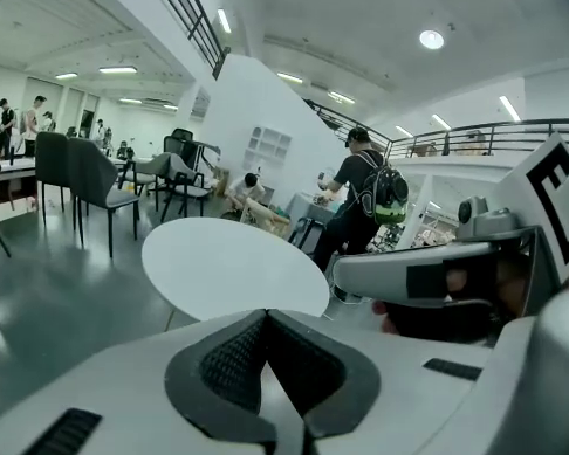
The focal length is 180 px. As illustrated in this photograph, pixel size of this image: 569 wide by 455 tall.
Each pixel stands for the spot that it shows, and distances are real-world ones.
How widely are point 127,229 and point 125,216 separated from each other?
0.347m

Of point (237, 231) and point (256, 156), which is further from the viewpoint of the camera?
point (256, 156)

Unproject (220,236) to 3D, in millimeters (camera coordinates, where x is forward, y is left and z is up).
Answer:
(538, 202, -30)

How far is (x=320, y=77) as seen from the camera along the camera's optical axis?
21.448 ft

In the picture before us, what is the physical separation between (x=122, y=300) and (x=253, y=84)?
5.110 m

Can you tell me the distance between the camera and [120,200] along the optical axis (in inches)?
38.26

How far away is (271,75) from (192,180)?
3771mm

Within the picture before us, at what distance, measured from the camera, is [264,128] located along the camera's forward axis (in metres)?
4.039

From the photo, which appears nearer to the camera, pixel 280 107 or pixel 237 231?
pixel 237 231

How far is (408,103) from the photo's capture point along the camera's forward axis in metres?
5.696

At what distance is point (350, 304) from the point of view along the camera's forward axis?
1756 mm

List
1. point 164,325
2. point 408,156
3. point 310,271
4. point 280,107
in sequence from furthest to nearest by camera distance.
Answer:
point 408,156 > point 280,107 > point 164,325 > point 310,271

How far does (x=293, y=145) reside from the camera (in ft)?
14.024

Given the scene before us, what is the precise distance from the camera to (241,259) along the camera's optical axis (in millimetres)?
468

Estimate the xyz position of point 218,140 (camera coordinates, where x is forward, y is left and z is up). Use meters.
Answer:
(4.059, 1.664, 2.239)

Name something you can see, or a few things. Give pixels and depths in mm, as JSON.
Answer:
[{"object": "table", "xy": [231, 268], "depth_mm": 410}]

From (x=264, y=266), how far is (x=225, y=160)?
437.6 centimetres

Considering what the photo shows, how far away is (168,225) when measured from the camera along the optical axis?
1.516ft
